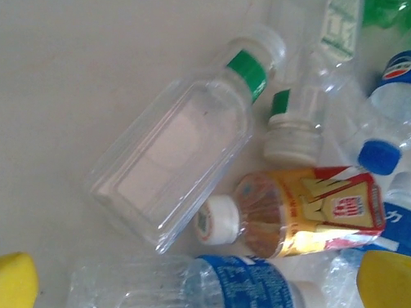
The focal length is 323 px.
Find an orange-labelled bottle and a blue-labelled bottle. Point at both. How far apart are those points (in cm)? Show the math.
Orange-labelled bottle: pixel (301, 215), depth ≈ 19.4 cm
Blue-labelled bottle: pixel (215, 296), depth ≈ 17.3 cm
Offset in the image plane ≈ 6.6 cm
Depth offset = 19.4 - 17.3 = 2.1 cm
Total distance = sqrt(offset in the image plane^2 + depth offset^2) = sqrt(6.6^2 + 2.1^2) = 6.9 cm
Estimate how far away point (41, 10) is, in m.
0.20
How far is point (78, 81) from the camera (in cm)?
20.5
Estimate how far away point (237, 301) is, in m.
0.17
